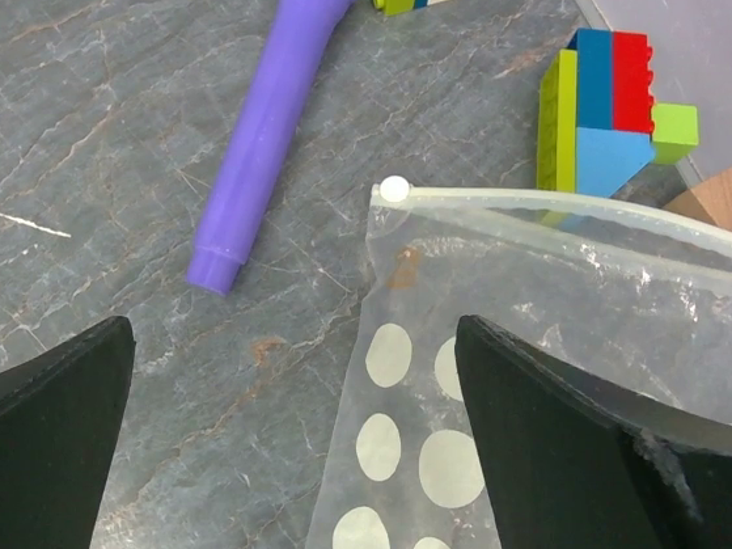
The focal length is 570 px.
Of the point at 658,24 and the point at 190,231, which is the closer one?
the point at 190,231

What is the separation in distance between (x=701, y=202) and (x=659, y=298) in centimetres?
5.4

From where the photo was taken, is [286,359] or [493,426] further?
[286,359]

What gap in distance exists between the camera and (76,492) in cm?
10.7

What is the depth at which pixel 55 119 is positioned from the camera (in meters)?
0.33

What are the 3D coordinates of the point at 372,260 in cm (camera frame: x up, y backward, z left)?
(0.8, -32.2, -0.3)

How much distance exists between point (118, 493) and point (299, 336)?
124 millimetres

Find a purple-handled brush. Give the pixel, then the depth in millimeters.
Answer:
(271,117), 306 millimeters

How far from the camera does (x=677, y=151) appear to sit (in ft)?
1.08

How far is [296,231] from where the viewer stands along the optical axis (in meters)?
0.32

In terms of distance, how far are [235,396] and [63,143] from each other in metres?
0.19

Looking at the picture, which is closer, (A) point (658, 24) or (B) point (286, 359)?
(B) point (286, 359)

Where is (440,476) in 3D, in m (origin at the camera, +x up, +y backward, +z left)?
(-0.102, -0.294, -0.037)

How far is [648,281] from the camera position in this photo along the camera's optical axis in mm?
328

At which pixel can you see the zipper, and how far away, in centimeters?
(599, 215), 29.9 centimeters

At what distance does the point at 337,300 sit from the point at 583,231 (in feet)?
0.47

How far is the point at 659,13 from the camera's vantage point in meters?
0.36

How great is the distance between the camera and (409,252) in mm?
324

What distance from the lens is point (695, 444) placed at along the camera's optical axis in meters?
0.07
